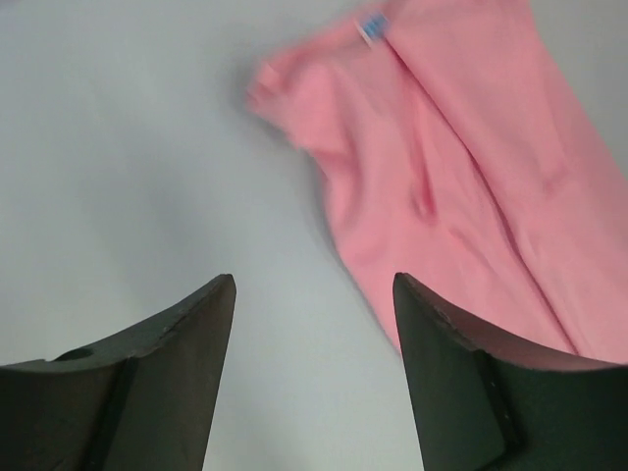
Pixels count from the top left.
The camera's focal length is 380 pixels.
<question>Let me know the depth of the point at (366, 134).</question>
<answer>295 millimeters</answer>
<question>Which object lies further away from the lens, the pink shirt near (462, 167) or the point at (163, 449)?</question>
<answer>the pink shirt near (462, 167)</answer>
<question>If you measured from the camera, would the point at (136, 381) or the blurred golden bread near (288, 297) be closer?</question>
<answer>not in this picture</answer>
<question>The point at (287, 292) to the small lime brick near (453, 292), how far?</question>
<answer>small lime brick not found</answer>
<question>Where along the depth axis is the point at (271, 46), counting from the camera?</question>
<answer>288 millimeters</answer>
